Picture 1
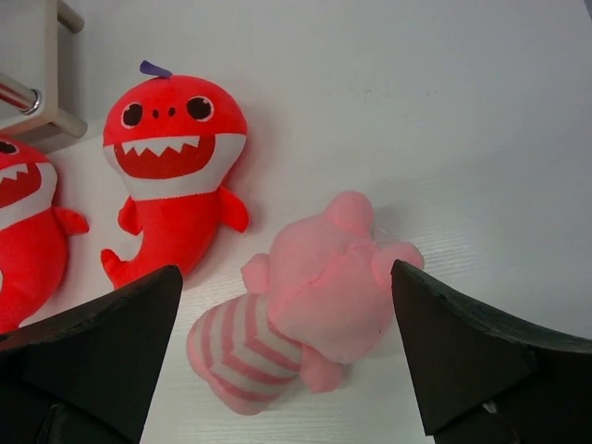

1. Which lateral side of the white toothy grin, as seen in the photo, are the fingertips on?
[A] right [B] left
A
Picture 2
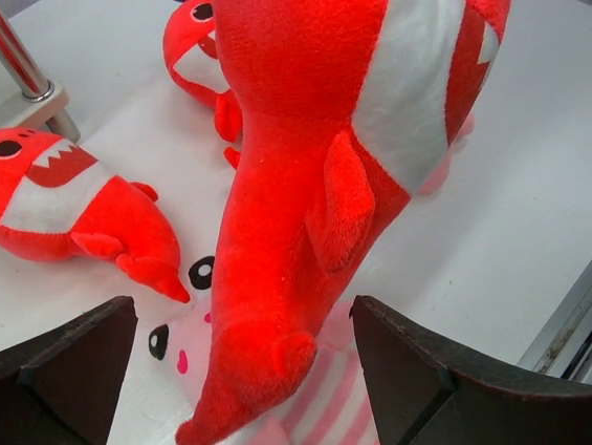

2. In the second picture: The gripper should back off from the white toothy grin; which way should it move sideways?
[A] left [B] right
B
